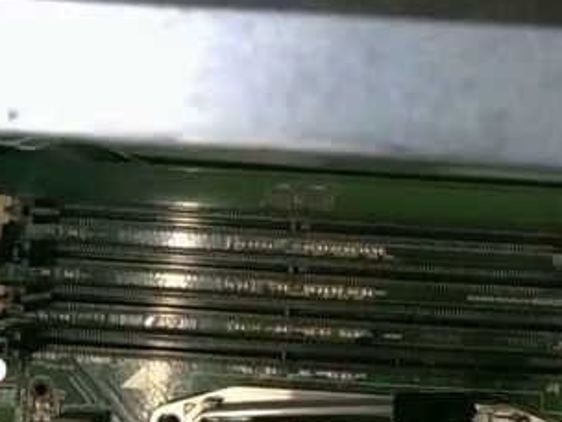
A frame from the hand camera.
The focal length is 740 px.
Determine the additional camera distance of the point at 317,310 over the case wall at 355,82. Answer in cm. Answer in a sentence. The gap is 14.8 centimeters.
Determine the additional camera distance of the point at 182,397 over the point at 305,50. Answer in cm. Answer in a sentence. The gap is 15.2 centimeters.
What's the z-distance of the point at 8,226 from the camera in cm? Answer in a sentence. It's 17.9 centimeters away.
please estimate depth for the point at 559,280
Answer in cm. Answer in a sentence. That's 17.3 centimeters.
what depth is the point at 217,241 at
Answer in cm. Answer in a sentence. That's 18.5 centimeters.
